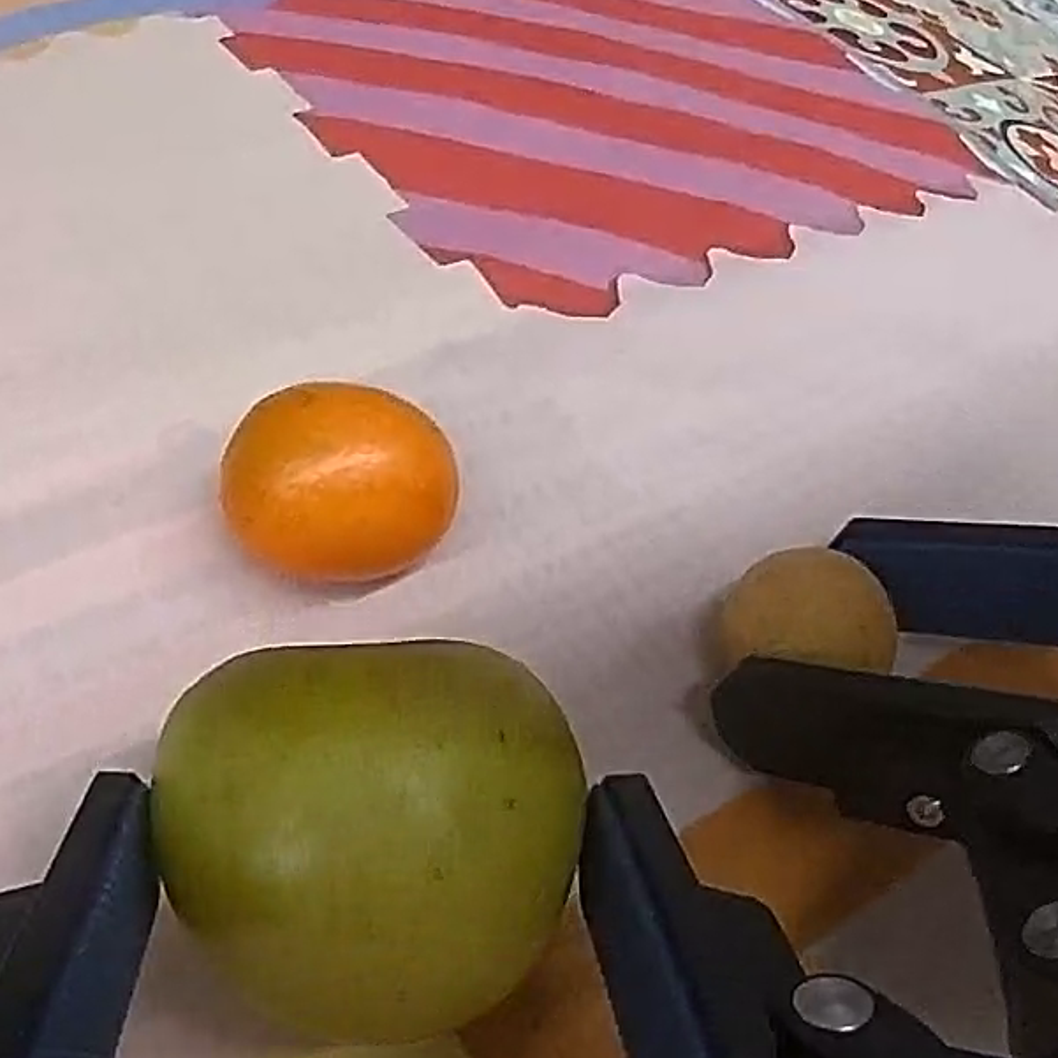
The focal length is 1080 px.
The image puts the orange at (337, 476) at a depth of 15.4cm.
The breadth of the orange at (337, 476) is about 3.5cm.
